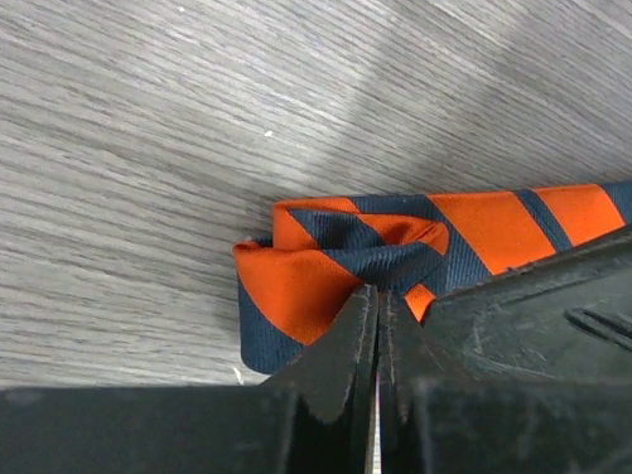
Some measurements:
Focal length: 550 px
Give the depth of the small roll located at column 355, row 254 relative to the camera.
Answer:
Approximately 15.1 cm.
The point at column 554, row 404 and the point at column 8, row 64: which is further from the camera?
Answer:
The point at column 8, row 64.
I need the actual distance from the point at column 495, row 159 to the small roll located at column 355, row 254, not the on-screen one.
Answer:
Approximately 6.6 cm.
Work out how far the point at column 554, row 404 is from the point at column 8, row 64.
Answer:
Approximately 13.7 cm.
